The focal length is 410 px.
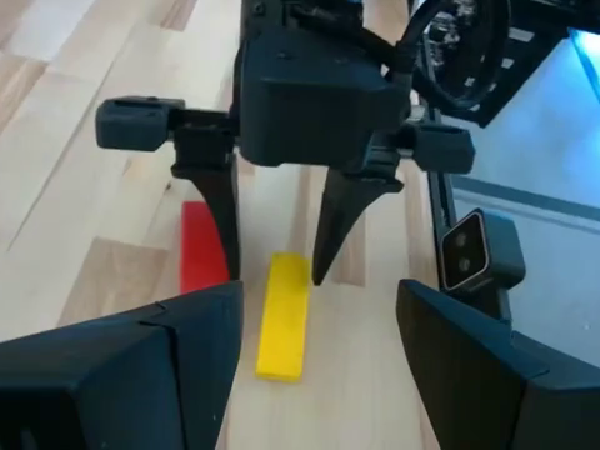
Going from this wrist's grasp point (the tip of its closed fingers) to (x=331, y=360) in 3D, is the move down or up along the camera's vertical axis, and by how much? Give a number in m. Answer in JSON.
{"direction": "down", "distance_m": 0.061}

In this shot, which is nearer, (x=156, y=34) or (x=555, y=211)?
(x=156, y=34)

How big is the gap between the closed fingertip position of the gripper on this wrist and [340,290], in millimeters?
161

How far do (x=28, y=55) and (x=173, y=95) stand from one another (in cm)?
11.9

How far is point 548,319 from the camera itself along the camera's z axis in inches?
48.95

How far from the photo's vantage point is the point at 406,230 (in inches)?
12.09

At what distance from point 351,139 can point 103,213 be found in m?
0.186

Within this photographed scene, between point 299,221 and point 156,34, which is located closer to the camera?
point 299,221

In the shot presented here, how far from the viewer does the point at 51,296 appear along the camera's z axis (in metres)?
0.223

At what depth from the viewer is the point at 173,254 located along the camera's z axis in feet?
0.833

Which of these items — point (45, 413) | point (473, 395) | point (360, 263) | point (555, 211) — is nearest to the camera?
point (45, 413)

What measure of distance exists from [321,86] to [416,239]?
196mm

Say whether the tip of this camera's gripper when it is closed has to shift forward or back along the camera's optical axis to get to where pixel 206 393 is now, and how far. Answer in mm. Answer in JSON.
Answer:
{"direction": "back", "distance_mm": 35}

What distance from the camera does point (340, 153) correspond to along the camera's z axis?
5.85 inches

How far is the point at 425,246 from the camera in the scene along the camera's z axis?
11.92 inches

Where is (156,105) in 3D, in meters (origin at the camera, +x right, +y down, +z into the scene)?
(-0.067, -0.055, 0.186)

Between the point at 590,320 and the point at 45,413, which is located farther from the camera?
the point at 590,320

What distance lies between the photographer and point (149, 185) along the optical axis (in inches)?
10.88

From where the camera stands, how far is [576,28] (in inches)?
20.88

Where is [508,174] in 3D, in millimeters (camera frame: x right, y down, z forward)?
(783, -191, 1553)

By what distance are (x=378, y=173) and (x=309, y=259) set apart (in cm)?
8.8

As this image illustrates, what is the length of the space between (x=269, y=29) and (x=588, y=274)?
156.9 cm

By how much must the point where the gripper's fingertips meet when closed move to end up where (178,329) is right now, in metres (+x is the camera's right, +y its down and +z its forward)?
(-0.025, -0.003, -0.045)

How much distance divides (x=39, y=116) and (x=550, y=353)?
33.3cm

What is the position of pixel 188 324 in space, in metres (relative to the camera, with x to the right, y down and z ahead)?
(-0.019, 0.017, 0.068)

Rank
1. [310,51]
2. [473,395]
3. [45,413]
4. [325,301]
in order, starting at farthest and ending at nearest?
[325,301] → [310,51] → [473,395] → [45,413]

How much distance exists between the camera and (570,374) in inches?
2.36
